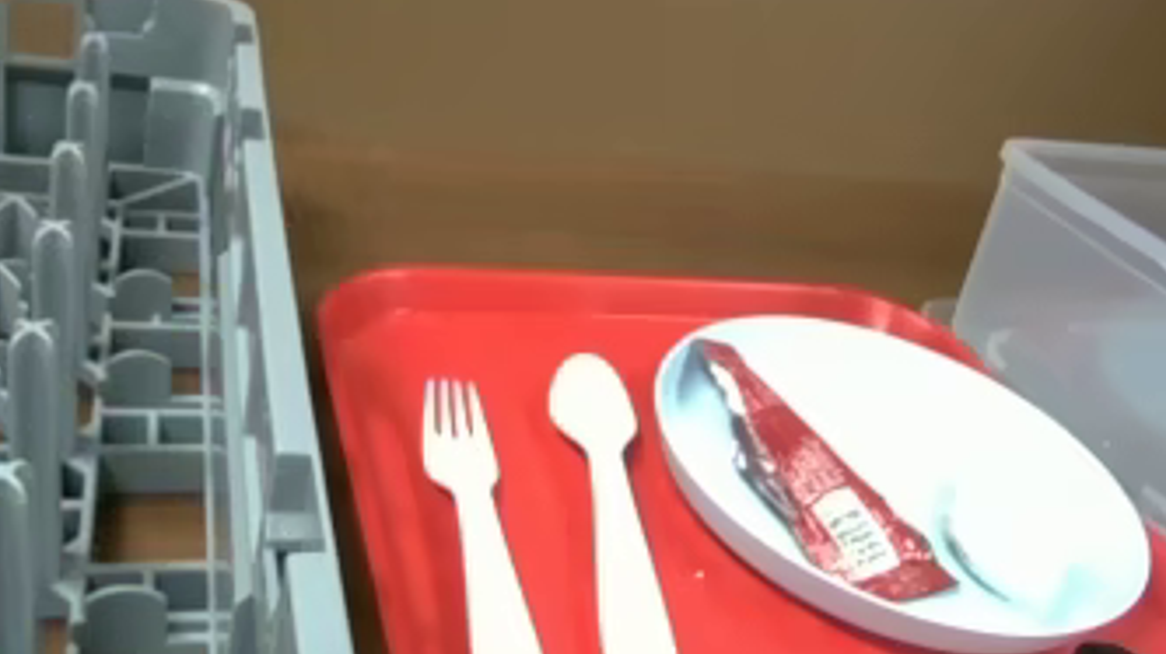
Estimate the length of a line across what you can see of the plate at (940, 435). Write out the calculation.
Physical size ≈ 17.9 cm
Opposite edges: (657, 382), (1136, 599)
Apparent size = √((1136 − 657)² + (599 − 382)²) = 526 px
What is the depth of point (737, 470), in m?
0.41
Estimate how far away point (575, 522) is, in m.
0.38
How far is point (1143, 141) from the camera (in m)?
0.80
